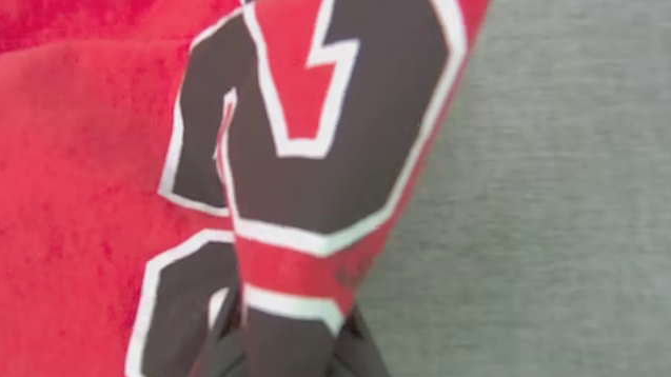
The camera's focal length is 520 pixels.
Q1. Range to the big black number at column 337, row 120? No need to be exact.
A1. 71 mm

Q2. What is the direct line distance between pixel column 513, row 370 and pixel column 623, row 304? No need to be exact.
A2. 32 mm

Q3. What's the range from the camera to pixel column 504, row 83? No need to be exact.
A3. 148 mm

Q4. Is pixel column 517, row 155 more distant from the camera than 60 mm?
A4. yes

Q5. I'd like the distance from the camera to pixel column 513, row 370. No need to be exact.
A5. 137 mm

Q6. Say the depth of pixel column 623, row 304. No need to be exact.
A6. 137 mm

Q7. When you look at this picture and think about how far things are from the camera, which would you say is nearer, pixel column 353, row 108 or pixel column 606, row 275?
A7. pixel column 353, row 108

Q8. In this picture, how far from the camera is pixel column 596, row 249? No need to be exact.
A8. 140 mm

